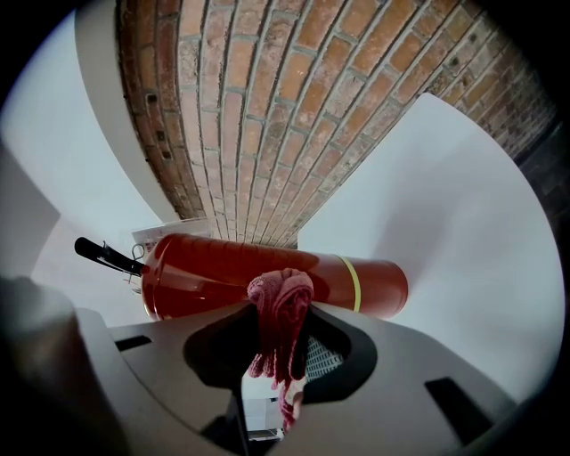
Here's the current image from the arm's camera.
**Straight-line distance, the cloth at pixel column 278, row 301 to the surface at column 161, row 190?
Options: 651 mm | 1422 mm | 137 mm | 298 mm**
651 mm

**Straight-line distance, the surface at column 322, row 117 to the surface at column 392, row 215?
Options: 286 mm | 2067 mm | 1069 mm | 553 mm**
286 mm

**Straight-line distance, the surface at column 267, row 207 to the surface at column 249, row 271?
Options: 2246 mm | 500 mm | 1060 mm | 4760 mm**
500 mm

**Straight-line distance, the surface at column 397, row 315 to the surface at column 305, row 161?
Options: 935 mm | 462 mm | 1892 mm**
462 mm

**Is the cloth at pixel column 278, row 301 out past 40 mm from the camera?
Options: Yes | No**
Yes

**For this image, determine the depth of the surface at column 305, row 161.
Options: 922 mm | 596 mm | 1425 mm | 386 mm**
386 mm

